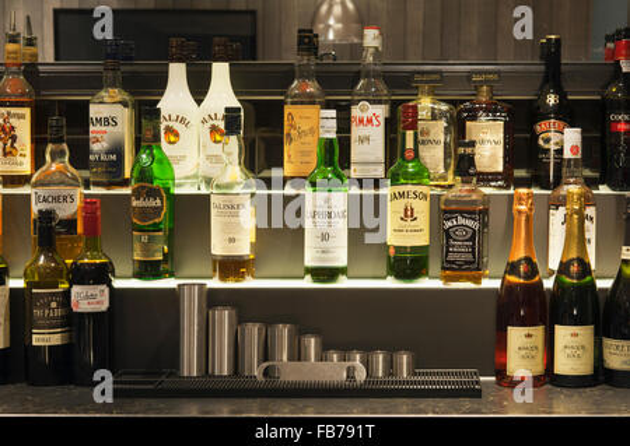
[request] Which is greater in size, the green glass bottle located at (408,204) or the black drip mat located at (301,389)?
[reply] The black drip mat.
[request] Which is bigger, the dark glass bottle located at (91,301) or the bottle with white cap located at (562,202)?
[reply] The dark glass bottle.
[request] For a 0.03 m opening, is the dark glass bottle located at (91,301) narrow enough? Answer yes or no.
[reply] No.
[request] 0.11 m wide hole, the bottle with white cap located at (562,202) pass or not
Answer yes or no.
[reply] Yes.
